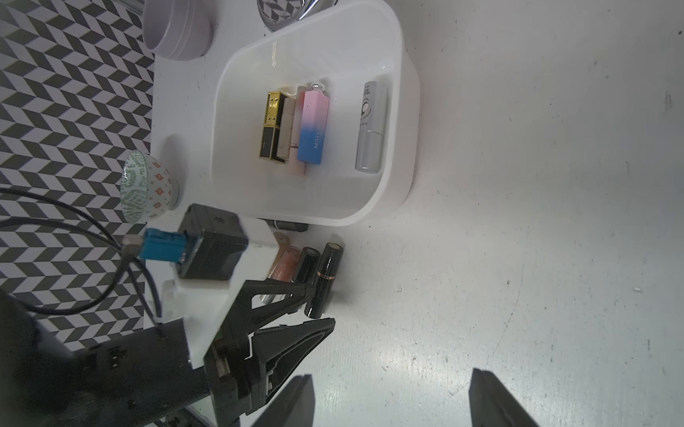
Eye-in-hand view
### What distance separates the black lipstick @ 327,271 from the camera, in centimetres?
roughly 27.8 centimetres

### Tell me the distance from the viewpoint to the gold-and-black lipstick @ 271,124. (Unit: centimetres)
roughly 33.6 centimetres

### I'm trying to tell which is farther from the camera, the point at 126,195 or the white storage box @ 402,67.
the point at 126,195

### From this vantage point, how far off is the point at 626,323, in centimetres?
roughly 14.0 centimetres

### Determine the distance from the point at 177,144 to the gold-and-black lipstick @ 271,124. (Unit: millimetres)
roughly 302 millimetres

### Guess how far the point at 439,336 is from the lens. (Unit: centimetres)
roughly 21.2 centimetres

